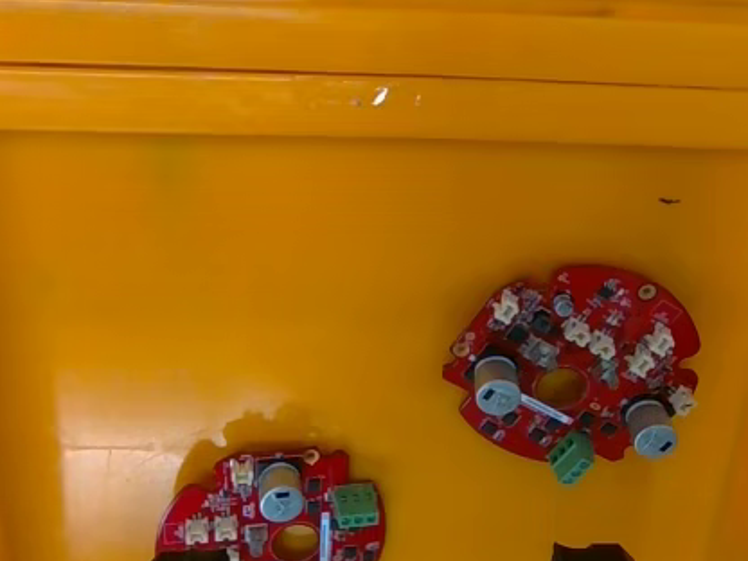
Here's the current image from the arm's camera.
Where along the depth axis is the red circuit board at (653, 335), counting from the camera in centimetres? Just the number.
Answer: 25.4
